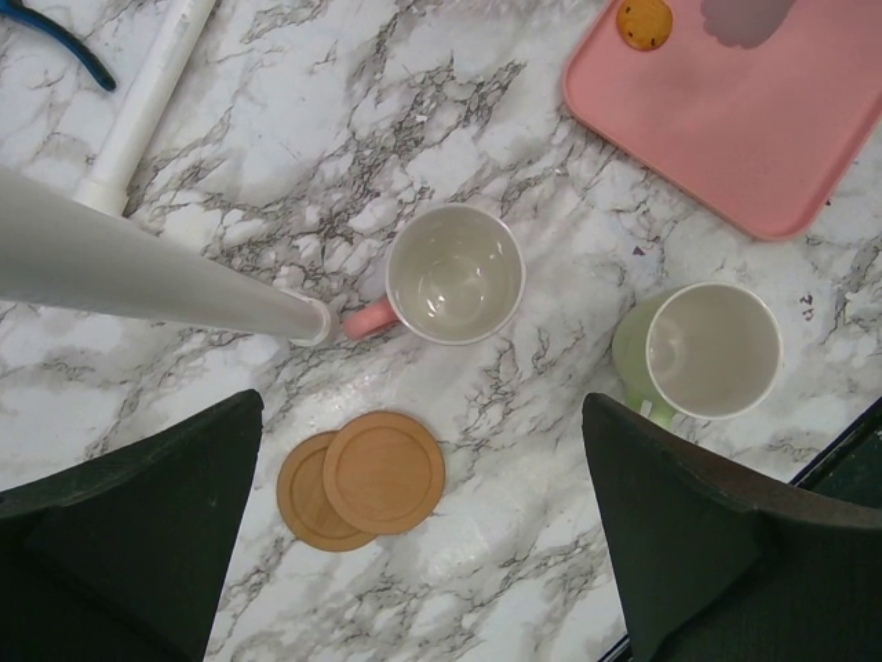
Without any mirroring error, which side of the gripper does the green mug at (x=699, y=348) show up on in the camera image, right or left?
right
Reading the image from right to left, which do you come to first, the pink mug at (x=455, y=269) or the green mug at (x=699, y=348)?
the green mug
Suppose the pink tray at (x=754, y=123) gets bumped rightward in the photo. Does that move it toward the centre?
no
